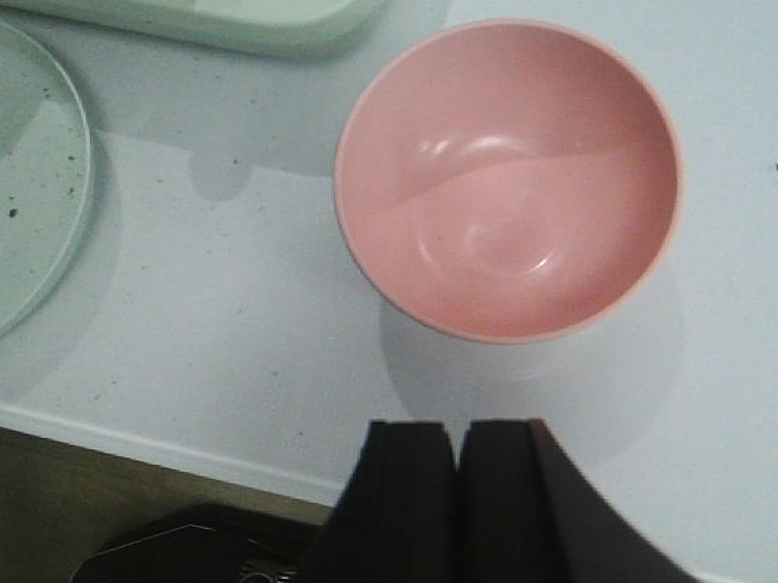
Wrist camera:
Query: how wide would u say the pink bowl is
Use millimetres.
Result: 135 mm.
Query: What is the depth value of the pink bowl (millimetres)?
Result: 318 mm.
